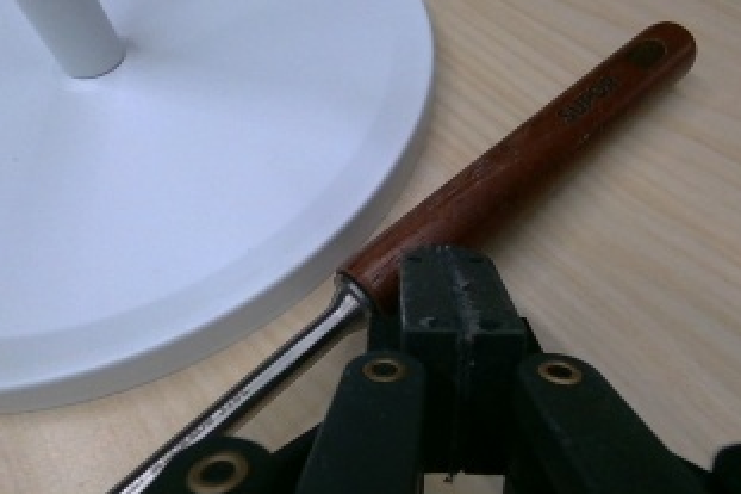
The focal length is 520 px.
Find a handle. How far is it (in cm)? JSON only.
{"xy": [458, 218], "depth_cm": 10.3}
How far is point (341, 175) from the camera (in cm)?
13.1
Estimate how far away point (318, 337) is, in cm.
10.0
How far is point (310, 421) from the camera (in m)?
0.11
